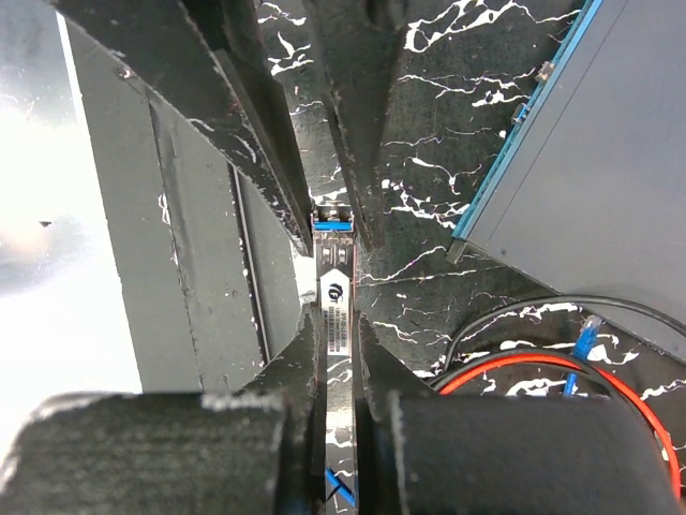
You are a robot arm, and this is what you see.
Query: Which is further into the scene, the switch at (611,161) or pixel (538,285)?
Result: Pixel (538,285) sits farther back.
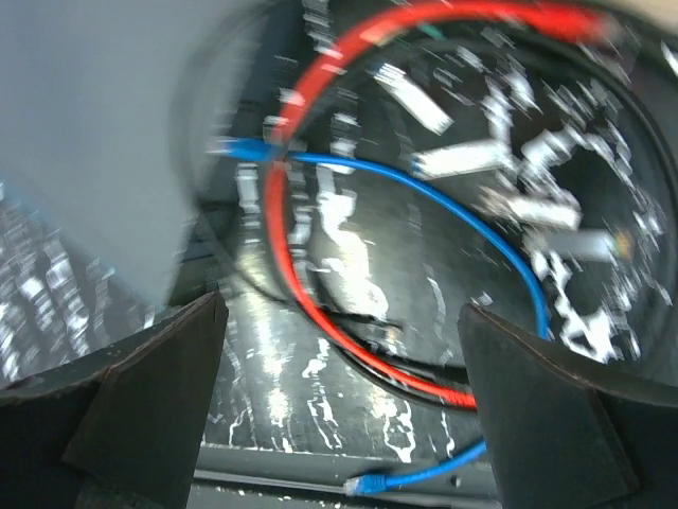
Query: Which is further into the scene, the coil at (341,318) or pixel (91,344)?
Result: Pixel (91,344) sits farther back.
